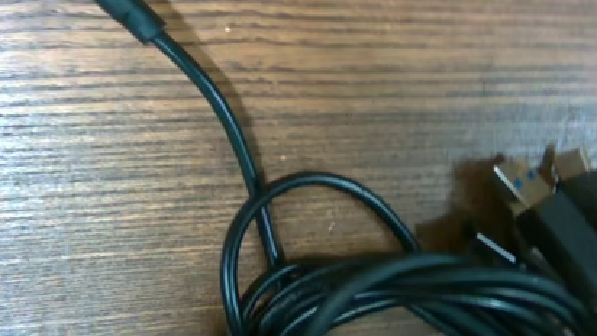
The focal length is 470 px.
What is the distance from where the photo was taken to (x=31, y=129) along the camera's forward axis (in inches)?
4.11

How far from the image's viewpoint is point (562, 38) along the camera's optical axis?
0.404 feet

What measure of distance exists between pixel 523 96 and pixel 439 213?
0.124 feet

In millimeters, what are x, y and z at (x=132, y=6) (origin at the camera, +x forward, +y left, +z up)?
(101, 34, 33)

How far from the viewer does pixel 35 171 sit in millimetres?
105

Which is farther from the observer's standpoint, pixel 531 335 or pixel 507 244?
pixel 507 244

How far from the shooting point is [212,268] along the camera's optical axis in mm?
111

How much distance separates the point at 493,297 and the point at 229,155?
68 millimetres

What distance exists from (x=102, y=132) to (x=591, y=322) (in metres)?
0.118

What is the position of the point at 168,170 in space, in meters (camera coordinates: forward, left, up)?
(0.109, 0.030, -0.001)

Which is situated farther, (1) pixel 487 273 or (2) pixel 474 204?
(2) pixel 474 204

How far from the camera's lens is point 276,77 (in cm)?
11.2

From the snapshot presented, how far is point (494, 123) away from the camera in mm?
121

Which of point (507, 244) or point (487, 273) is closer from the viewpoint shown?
point (487, 273)

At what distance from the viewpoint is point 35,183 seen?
105mm

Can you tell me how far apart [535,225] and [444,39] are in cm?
5.0

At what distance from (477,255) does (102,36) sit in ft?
0.342

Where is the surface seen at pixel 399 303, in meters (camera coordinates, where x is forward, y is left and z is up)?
(0.103, -0.023, -0.030)

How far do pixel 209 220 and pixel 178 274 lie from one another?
0.58 inches

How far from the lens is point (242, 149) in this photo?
0.108 meters

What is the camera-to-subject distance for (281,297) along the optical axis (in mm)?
106
